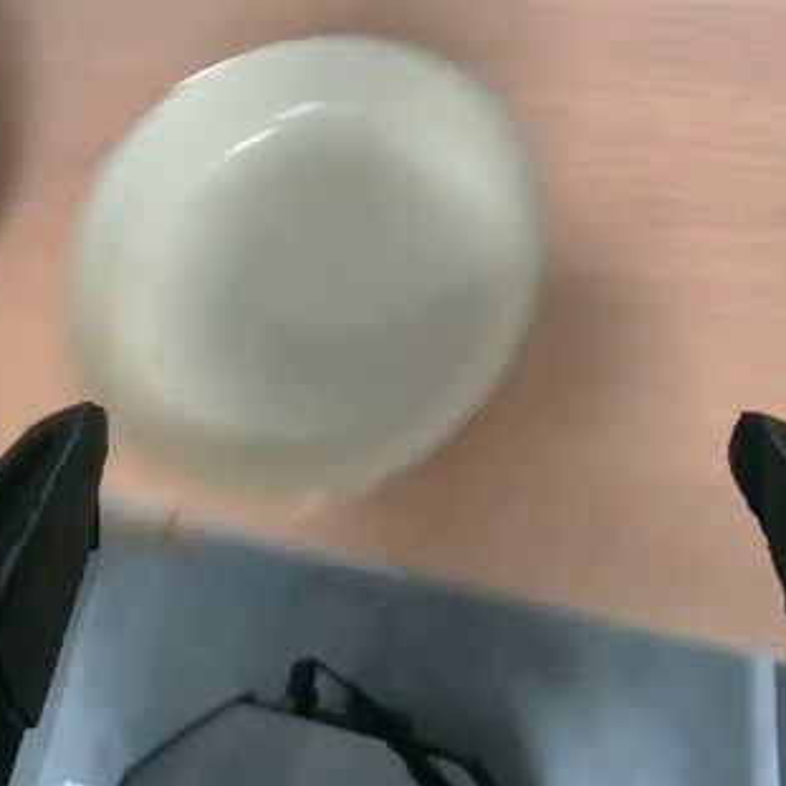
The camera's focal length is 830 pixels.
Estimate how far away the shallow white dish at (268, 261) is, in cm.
25.7
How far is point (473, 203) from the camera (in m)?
0.25
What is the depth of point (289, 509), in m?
0.23
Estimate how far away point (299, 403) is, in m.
0.24
